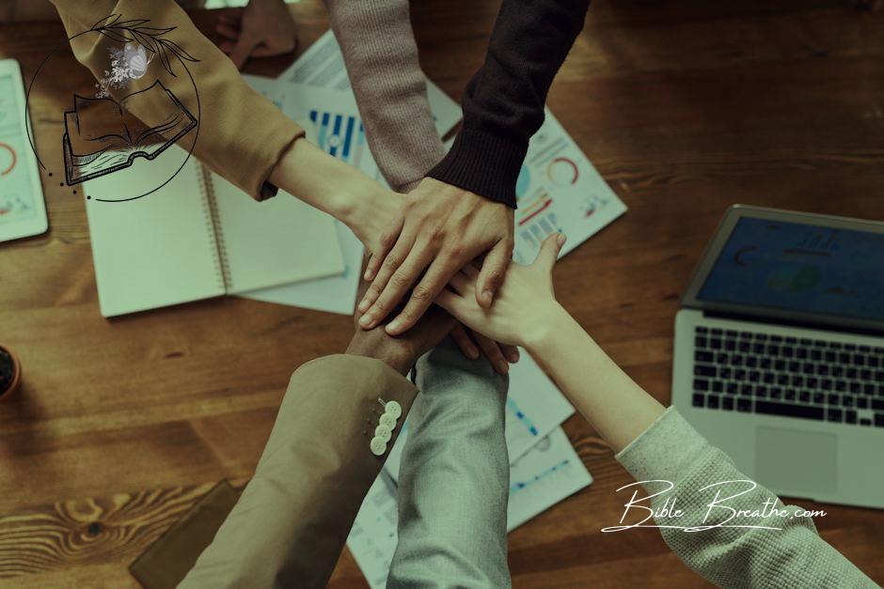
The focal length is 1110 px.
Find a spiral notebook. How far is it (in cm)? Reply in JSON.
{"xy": [197, 238], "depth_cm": 129.4}
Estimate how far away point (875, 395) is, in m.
1.27
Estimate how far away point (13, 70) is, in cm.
129.7
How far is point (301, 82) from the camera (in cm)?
135.0
